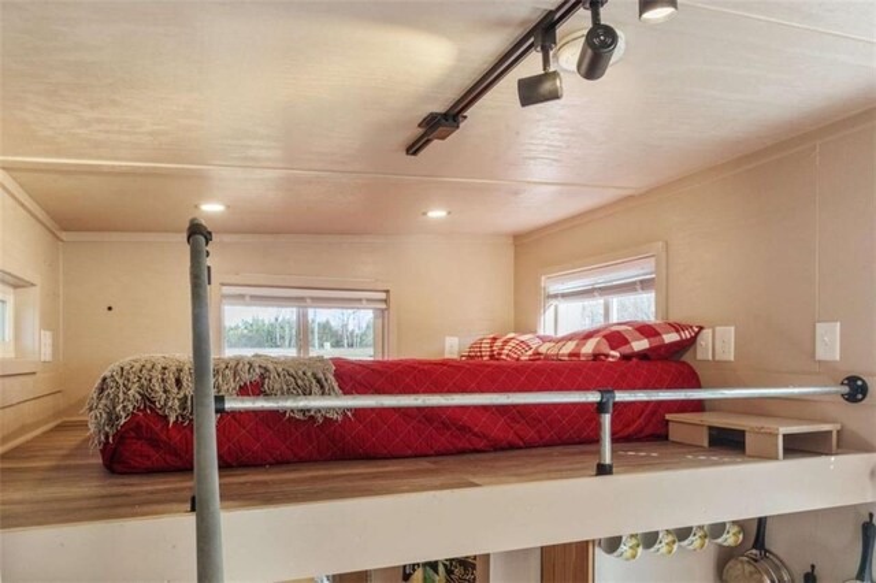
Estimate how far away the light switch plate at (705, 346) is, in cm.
262.3
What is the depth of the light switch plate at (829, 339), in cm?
210.4
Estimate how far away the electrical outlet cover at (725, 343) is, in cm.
252.9
